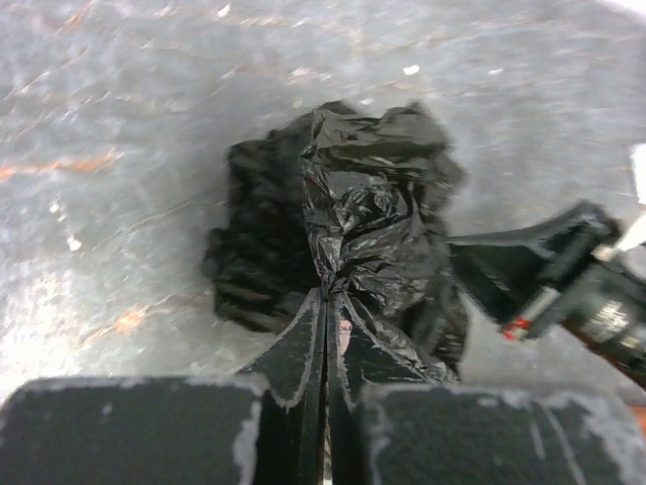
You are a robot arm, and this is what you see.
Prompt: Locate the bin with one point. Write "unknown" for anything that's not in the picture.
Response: unknown

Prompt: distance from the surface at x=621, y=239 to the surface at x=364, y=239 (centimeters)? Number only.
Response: 20.1

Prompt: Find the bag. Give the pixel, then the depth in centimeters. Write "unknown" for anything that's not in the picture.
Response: x=356, y=216, 16.2 cm

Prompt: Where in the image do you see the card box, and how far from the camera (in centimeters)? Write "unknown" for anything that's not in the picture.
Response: unknown

